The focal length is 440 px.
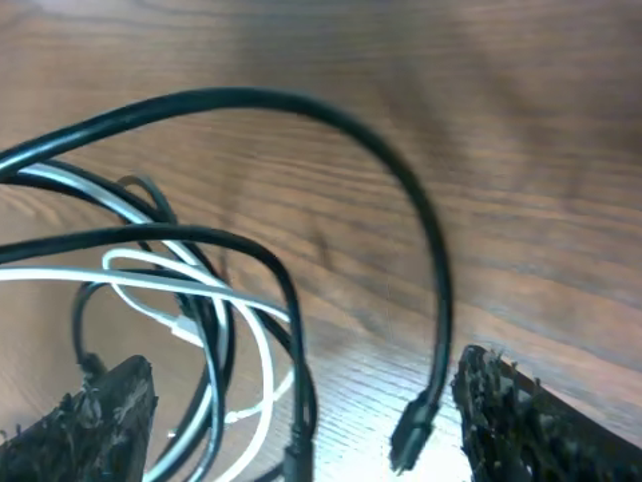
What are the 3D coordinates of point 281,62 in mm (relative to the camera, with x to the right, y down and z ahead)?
(-28, -124, 299)

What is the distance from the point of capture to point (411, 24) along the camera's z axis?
9.98 inches

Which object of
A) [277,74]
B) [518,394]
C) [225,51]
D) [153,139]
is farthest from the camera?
[153,139]

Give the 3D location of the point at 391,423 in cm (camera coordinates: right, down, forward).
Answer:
(3.7, 9.6, 23.2)

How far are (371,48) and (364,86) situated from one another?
2.4 centimetres

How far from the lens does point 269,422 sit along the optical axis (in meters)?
0.27

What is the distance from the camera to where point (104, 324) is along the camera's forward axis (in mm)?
364

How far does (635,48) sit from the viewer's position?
7.81 inches

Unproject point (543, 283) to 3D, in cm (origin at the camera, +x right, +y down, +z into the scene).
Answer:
(10.2, 1.9, 20.5)

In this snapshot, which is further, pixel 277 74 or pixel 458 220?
pixel 277 74

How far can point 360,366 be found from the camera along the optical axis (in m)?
0.24

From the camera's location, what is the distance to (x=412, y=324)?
9.15 inches

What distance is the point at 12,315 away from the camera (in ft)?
1.47

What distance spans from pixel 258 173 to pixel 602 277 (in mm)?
204

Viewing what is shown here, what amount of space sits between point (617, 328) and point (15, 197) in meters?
0.56

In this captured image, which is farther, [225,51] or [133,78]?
[133,78]

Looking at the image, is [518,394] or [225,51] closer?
[518,394]

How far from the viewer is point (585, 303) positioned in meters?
0.20

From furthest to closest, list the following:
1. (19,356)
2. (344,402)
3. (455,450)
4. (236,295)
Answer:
1. (19,356)
2. (344,402)
3. (455,450)
4. (236,295)

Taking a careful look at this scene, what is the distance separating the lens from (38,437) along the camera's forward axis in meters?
0.06

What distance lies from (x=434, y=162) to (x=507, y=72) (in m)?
0.06

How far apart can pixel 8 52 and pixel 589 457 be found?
704 mm

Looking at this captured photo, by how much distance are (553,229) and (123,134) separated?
0.35 meters
